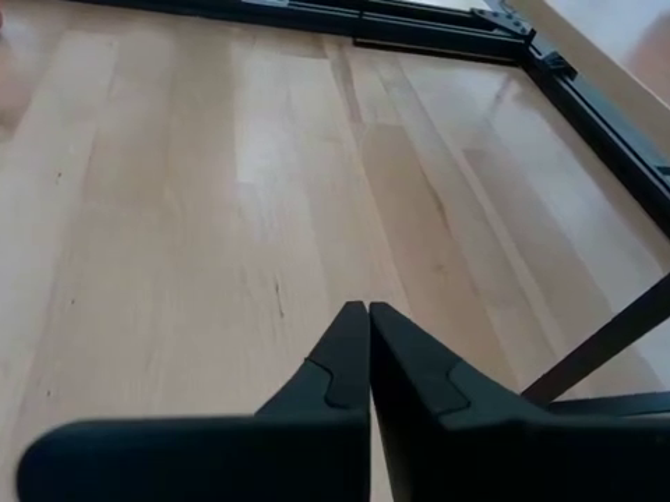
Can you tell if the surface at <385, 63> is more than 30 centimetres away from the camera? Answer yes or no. Yes
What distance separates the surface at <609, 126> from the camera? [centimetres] 42.1 centimetres or so.
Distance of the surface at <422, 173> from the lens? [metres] Its depth is about 0.348 metres.
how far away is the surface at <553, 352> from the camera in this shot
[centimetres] Its depth is about 26.2 centimetres.
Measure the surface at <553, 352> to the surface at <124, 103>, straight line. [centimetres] ~32.9 centimetres
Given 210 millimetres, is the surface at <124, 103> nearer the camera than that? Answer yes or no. No
